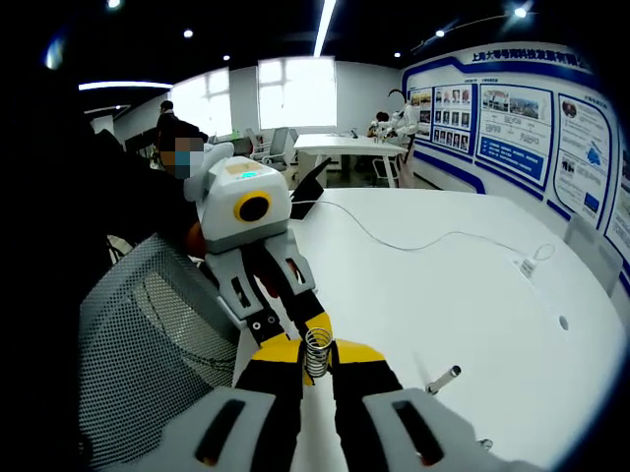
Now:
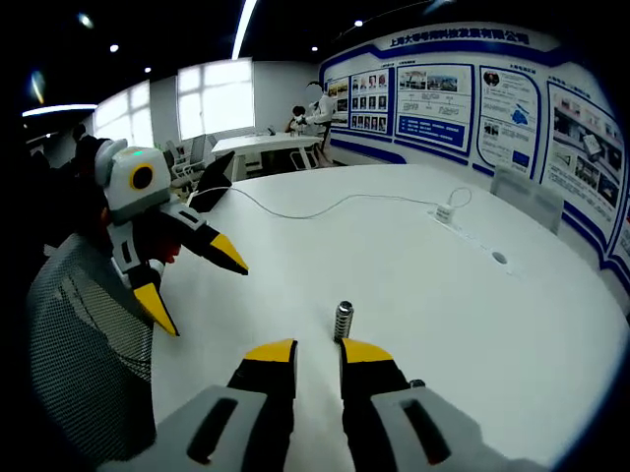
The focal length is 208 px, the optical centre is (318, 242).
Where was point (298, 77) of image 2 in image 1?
[381, 81]
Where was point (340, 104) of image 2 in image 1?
[422, 115]
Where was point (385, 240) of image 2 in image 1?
[478, 290]
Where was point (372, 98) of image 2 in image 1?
[455, 114]
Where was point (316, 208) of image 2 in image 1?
[415, 240]
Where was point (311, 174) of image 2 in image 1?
[405, 195]
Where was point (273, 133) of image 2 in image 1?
[356, 136]
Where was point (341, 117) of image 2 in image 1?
[423, 129]
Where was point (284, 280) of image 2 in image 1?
[388, 322]
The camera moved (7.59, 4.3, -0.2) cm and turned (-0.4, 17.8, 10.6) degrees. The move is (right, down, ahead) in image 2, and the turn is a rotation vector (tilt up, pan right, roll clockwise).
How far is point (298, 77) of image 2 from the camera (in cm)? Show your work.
Match in image 1: (381, 81)
Lens distortion: too large to triangulate
Depth ~ 358.0 cm
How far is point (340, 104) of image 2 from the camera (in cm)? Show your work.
Match in image 1: (422, 115)
Lens distortion: too large to triangulate
Depth ~ 344.4 cm
